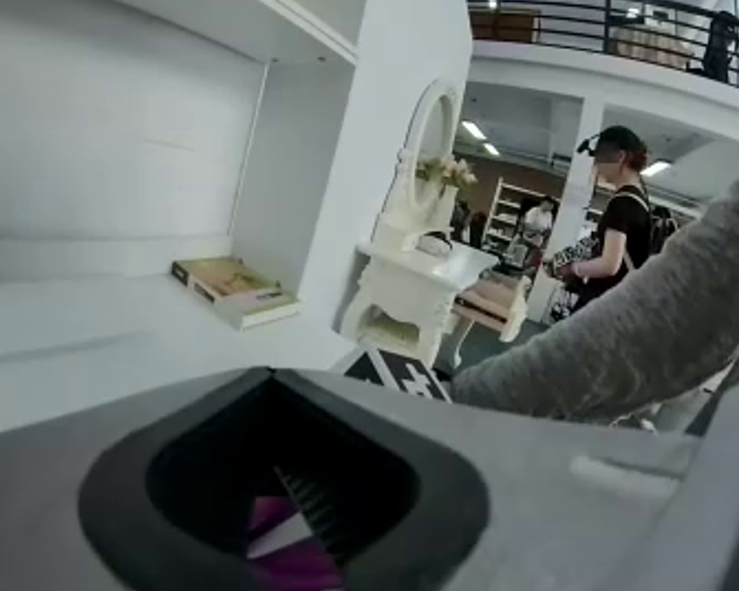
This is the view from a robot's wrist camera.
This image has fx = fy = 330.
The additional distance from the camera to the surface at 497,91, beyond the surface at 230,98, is 307 cm.
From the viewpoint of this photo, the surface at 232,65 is 53 cm away.
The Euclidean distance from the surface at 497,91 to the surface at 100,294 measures 452 cm.
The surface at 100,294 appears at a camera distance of 44 cm.
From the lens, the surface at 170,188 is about 56 cm away.
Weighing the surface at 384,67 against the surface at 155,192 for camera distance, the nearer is the surface at 155,192.
